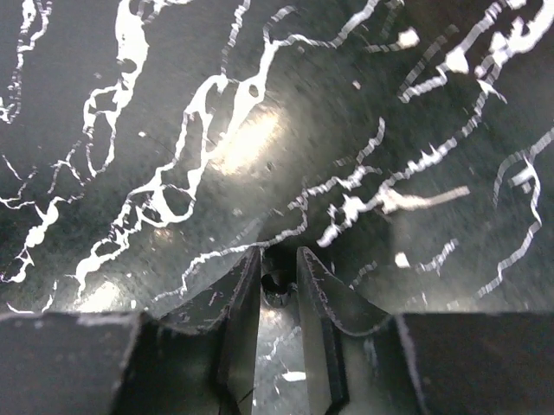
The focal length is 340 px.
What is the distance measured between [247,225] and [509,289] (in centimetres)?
11.4

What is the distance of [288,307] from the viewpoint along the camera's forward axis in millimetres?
157

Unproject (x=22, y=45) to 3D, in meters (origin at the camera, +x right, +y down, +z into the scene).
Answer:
(-0.127, -0.082, 0.165)

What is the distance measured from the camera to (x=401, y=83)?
0.136 meters

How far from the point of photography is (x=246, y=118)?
15.0 cm

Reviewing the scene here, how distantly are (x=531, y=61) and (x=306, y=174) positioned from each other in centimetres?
9.5

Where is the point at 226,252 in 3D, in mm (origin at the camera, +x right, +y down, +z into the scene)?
(-25, 19, 159)

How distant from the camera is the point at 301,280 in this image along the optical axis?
13.9 cm

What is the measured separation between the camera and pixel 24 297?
0.607ft

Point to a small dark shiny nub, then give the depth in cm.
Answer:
(277, 284), 15.7 cm

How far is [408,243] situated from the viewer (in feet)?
0.471

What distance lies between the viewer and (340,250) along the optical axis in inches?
5.88

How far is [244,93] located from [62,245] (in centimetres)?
12.3

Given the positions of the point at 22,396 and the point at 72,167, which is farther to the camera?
the point at 72,167

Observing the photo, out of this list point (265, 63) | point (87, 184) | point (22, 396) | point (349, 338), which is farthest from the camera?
point (87, 184)

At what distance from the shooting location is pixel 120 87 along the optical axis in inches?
6.25

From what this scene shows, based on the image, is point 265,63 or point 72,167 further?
point 72,167

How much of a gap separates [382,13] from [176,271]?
14.6cm
